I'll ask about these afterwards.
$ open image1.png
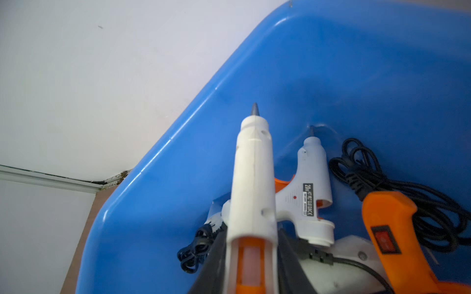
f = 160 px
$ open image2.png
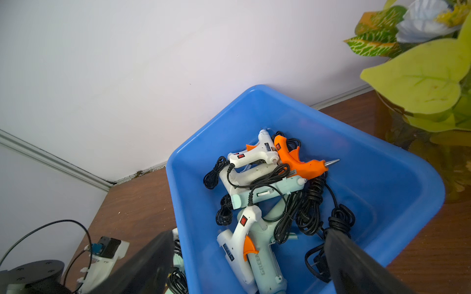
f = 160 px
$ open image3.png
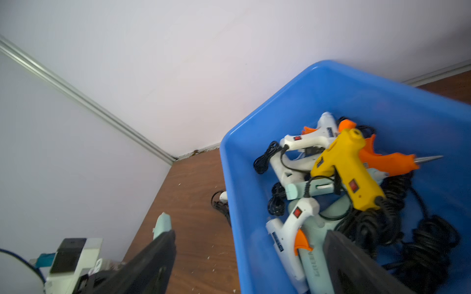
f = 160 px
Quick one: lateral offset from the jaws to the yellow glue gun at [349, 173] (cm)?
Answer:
14.2 cm to the right
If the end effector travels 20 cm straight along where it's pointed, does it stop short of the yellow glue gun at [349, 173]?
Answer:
no
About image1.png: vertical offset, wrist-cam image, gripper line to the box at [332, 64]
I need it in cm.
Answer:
8.5 cm up
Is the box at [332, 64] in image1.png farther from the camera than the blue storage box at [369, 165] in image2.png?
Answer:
no
